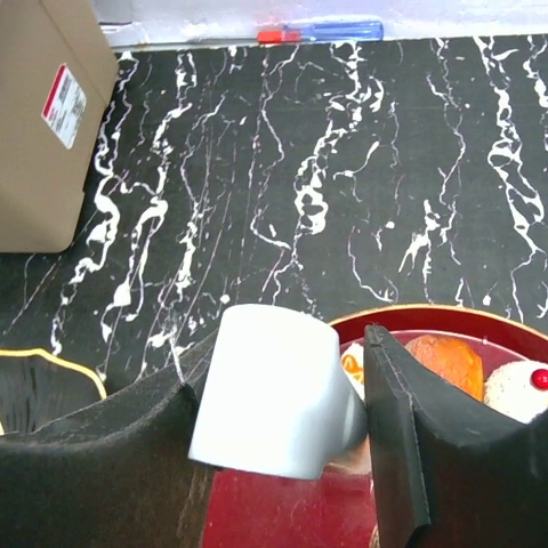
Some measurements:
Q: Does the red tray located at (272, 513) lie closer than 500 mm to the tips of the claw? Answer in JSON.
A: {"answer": true}
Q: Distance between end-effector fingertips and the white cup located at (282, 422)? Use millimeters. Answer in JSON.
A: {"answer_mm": 59}
